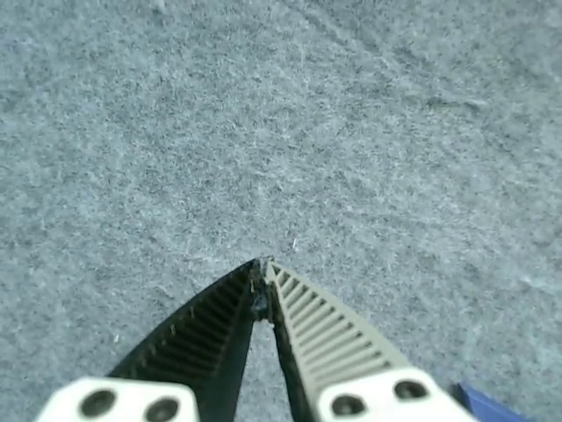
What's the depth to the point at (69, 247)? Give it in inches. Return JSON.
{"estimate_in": 6.3}
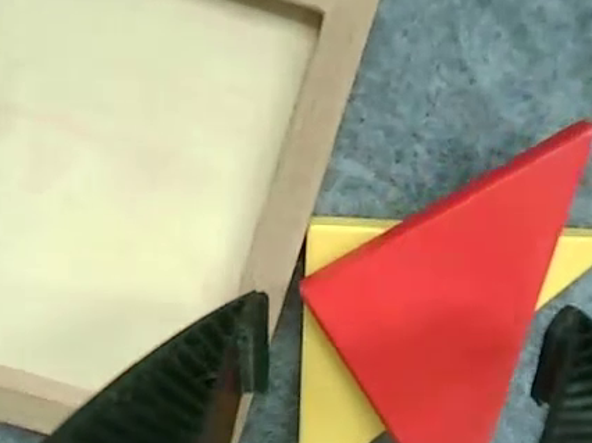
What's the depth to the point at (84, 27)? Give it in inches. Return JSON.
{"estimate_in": 5.3}
